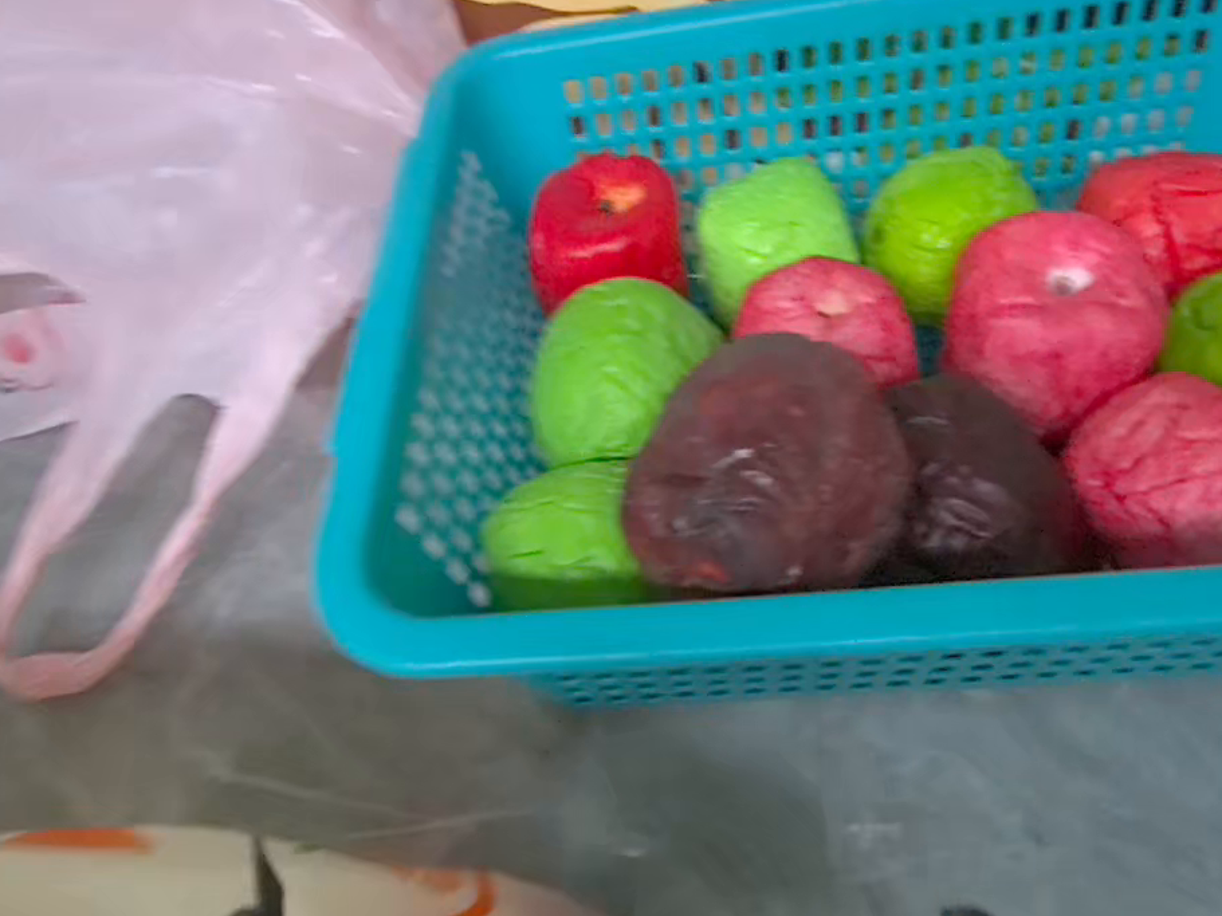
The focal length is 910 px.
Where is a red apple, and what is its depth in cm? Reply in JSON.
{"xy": [601, 231], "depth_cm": 34.2}
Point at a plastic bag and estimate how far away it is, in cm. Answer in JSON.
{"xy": [101, 86], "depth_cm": 36.8}
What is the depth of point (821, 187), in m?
0.348
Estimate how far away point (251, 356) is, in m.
0.322
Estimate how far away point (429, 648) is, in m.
0.205
